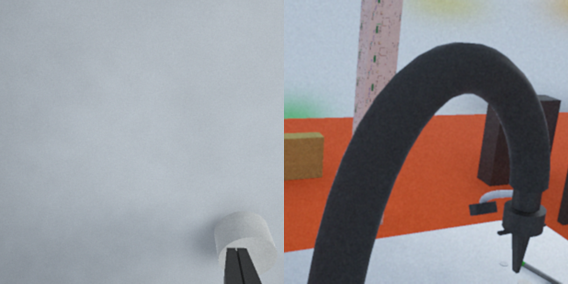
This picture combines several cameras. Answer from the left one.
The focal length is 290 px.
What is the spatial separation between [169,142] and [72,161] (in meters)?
0.044

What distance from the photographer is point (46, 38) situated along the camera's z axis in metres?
0.108

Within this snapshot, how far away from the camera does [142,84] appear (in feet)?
0.366

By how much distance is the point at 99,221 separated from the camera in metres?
0.149

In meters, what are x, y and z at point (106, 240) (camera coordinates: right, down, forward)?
(-0.018, 0.052, 0.155)

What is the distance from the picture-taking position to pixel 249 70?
0.341 feet

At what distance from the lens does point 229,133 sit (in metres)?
0.117

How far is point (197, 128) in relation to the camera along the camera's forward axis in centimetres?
11.8

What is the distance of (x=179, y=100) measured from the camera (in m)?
0.113

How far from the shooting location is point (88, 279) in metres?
0.171

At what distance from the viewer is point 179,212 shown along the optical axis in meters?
0.141

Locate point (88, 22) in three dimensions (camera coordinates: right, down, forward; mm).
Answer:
(-18, -42, 103)

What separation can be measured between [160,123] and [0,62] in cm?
6.4

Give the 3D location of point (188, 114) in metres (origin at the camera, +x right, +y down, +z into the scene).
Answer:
(0.020, -0.011, 0.115)
